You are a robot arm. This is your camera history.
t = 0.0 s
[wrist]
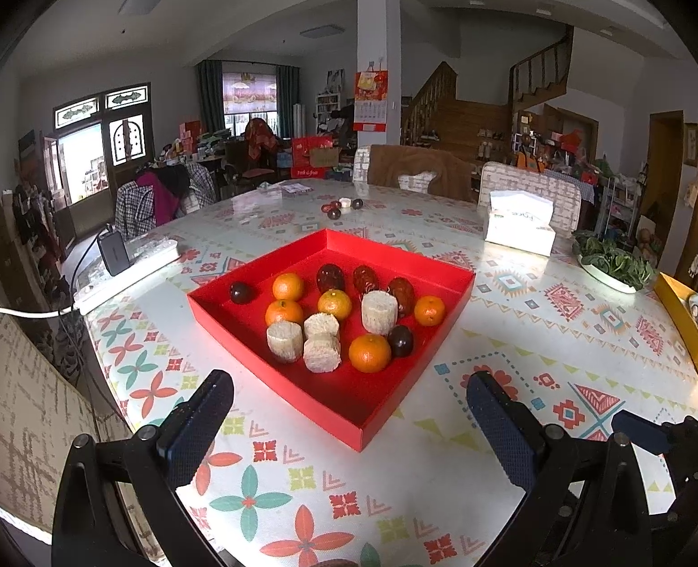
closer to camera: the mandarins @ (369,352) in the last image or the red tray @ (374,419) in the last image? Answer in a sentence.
Of the mandarins @ (369,352) in the last image and the red tray @ (374,419) in the last image, the shallower in depth is the red tray.

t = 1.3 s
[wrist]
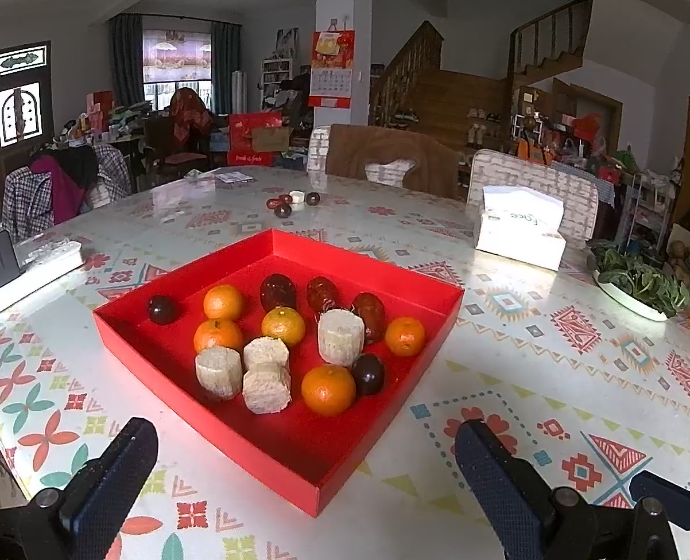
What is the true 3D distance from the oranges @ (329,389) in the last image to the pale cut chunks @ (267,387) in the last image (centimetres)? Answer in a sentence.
distance from the oranges @ (329,389) in the last image to the pale cut chunks @ (267,387) in the last image is roughly 3.7 cm

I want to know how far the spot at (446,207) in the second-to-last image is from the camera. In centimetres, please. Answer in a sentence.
The spot at (446,207) in the second-to-last image lies at roughly 65.2 cm from the camera.

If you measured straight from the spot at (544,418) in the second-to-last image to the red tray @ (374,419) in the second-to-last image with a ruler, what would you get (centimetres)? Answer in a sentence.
The Euclidean distance from the spot at (544,418) in the second-to-last image to the red tray @ (374,419) in the second-to-last image measures 14.9 cm.

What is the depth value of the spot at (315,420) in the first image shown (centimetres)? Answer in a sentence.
The camera sees the spot at (315,420) in the first image shown at a depth of 17.7 cm.

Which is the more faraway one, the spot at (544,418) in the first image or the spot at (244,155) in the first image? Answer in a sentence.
Looking at the spot at (544,418) in the first image and the spot at (244,155) in the first image, the one further back is the spot at (244,155) in the first image.

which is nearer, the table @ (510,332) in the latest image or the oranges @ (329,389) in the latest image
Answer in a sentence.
Comparing how far the table @ (510,332) in the latest image and the oranges @ (329,389) in the latest image are from the camera, the nearer is the oranges.

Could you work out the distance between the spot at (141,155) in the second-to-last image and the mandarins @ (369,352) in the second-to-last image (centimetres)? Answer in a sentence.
Taking depth into account, the spot at (141,155) in the second-to-last image and the mandarins @ (369,352) in the second-to-last image are 538.4 cm apart.

